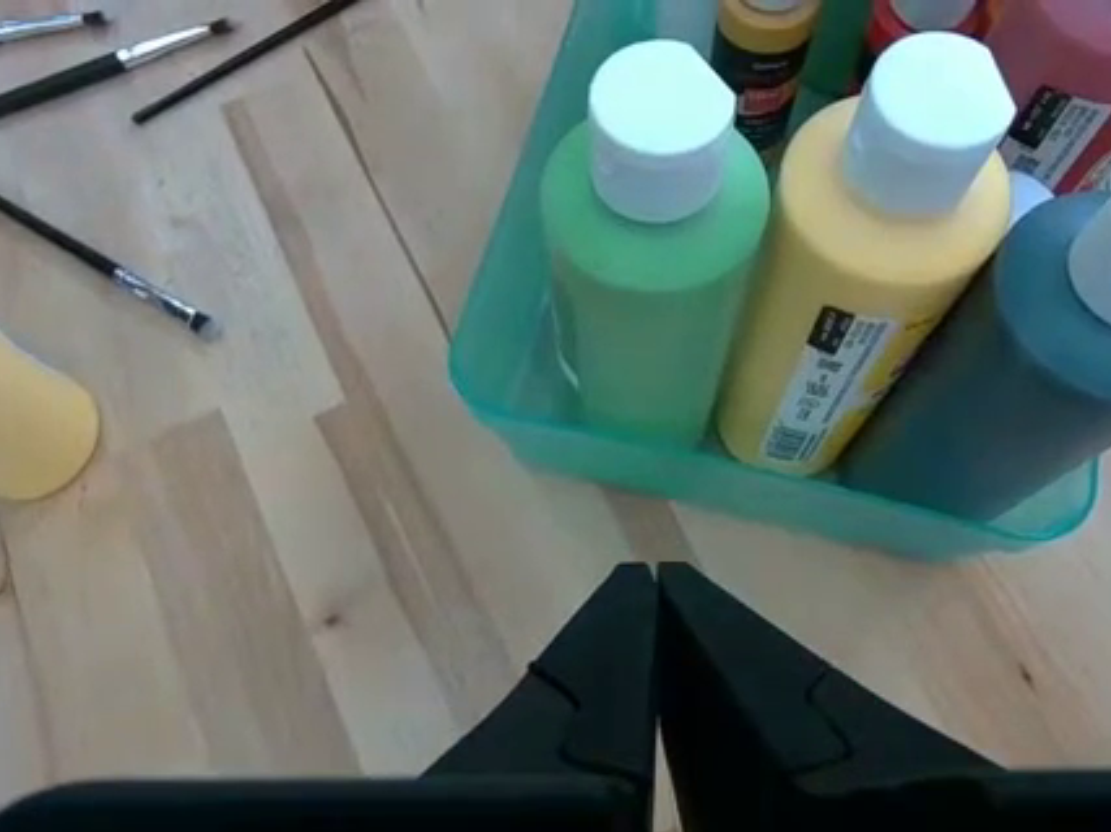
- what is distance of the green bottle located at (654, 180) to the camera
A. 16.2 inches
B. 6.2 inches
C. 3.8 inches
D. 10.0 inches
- B.
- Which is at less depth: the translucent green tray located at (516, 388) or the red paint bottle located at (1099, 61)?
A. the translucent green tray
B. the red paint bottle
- B.
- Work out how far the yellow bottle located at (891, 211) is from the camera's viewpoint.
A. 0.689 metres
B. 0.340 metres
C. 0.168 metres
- C.
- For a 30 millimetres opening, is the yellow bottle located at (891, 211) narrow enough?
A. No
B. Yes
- A.
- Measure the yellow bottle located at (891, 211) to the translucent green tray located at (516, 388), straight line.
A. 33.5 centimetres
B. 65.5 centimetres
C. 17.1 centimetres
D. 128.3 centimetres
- C.
